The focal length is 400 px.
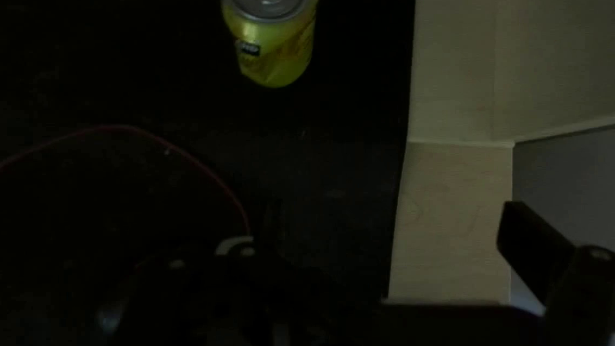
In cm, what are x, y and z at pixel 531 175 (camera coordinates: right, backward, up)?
(50.7, -88.7, -0.5)

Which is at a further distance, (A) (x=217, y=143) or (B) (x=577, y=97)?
(A) (x=217, y=143)

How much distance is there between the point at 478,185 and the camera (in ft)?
1.234

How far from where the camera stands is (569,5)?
262 mm

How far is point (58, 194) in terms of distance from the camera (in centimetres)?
34.5

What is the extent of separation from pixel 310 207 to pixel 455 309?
10.35 inches

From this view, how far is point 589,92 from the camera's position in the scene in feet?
0.792

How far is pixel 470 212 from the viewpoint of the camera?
0.376 meters

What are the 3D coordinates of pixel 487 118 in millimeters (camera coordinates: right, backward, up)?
(163, -357, 49)

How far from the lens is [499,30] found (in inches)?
13.78

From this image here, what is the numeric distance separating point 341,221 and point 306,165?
2.37 inches

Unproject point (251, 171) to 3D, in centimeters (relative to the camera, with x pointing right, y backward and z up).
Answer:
(-4.9, -35.1, 0.1)

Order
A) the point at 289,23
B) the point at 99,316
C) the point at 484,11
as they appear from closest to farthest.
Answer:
1. the point at 289,23
2. the point at 99,316
3. the point at 484,11

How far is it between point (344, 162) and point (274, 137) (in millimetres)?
66

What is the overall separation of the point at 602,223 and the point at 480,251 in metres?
0.457

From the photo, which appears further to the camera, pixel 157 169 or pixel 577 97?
pixel 157 169

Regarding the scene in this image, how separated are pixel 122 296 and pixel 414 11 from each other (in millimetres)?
346

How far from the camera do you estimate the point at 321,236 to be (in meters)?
0.356

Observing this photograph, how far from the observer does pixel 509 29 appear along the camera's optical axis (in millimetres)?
334

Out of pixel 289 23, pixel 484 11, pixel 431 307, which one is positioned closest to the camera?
pixel 431 307

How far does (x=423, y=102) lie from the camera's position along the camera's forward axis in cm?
35.6

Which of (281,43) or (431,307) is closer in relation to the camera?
(431,307)

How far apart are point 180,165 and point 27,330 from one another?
0.612 feet
